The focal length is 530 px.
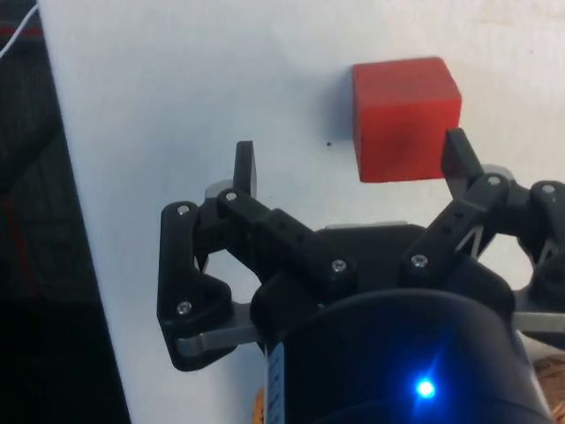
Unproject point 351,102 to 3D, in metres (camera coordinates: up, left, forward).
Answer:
(0.070, -0.040, 0.317)

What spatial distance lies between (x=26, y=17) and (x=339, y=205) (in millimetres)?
1002

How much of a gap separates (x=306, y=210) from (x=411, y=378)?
0.264 metres

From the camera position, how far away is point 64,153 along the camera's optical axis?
129.7 centimetres

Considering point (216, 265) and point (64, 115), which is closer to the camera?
point (64, 115)

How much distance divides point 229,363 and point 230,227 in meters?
0.310

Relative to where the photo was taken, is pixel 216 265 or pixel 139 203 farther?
pixel 216 265

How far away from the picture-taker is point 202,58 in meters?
0.307

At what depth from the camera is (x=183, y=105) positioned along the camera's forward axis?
0.325 metres

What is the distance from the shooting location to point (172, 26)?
29.8cm

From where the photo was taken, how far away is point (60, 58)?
313 mm

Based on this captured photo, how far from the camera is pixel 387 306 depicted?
0.119 meters

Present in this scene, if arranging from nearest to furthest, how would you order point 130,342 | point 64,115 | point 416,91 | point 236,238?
point 236,238 < point 416,91 < point 64,115 < point 130,342

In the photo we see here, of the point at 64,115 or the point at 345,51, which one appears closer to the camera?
the point at 345,51

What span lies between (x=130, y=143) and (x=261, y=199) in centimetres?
9.2

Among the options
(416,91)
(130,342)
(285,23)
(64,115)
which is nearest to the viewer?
(416,91)

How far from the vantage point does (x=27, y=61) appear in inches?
45.98

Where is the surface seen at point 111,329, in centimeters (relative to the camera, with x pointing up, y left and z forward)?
(-9.0, 14.3, 44.9)

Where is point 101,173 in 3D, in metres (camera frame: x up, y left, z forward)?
(0.032, 0.121, 0.358)

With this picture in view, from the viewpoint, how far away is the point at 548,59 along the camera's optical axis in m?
0.296

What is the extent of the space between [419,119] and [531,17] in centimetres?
8.8

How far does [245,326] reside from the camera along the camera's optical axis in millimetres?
150

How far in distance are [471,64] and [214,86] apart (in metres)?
0.146
